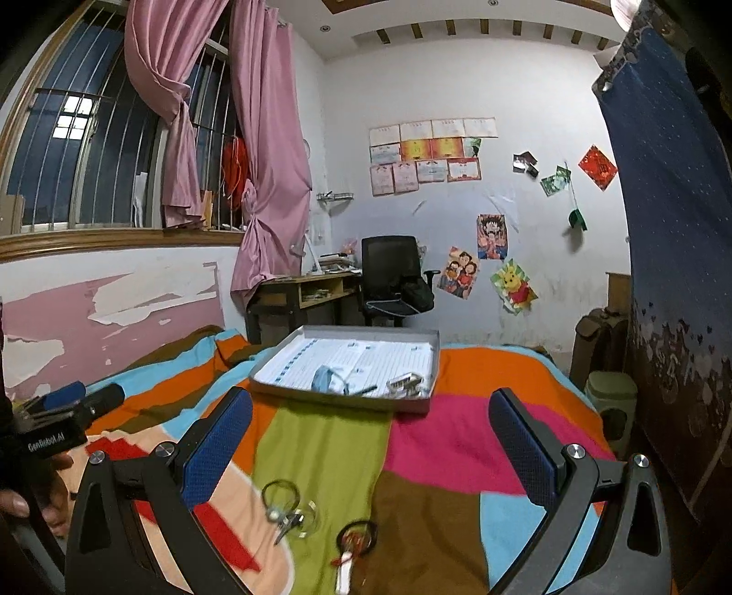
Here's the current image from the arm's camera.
Tell me if the spot at pixel (564, 404) is nearer to the camera than 0.2 meters. -> no
How far back from the lens is the spot at pixel (355, 126), in m? Reply in plain English. -> The camera depth at the spot at pixel (355, 126) is 2.27 meters.
What's the camera depth reading for the spot at pixel (441, 330), in m? Reply in plain English. -> The depth of the spot at pixel (441, 330) is 2.30 meters.
